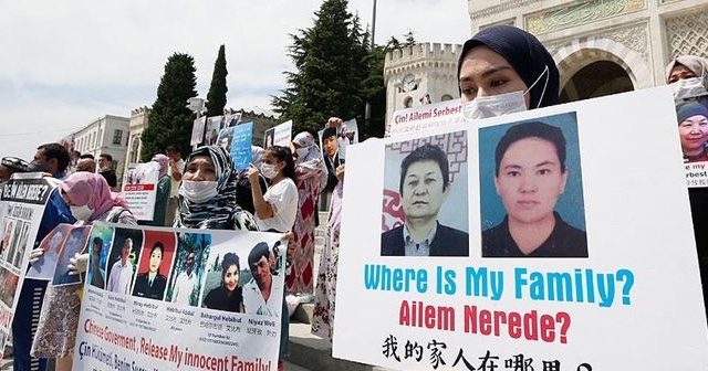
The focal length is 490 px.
What's the z-distance of the person wearing face mask at [305, 211] from the camera in cm? A rough figure will do. Don't use digits. Answer: Four hundred twenty-nine centimetres
what depth is the protester at [330, 243] at
Measure in cm. A rough figure will do. Don't use digits. Answer: Three hundred fifty-six centimetres
How far away does point [115, 299] sit from the point where this was shot in cm? A rough figure will do. Don't use digits. Answer: Two hundred forty centimetres
Camera-to-point [189, 188] range in cm? A rough figure will do. Don't use digits. Answer: Two hundred seventy-five centimetres
I want to know how far the person wearing face mask at [305, 211] is from point [189, 188]. Measure in cm. A rough figure will do. Don't use digits. Answer: One hundred sixty-four centimetres
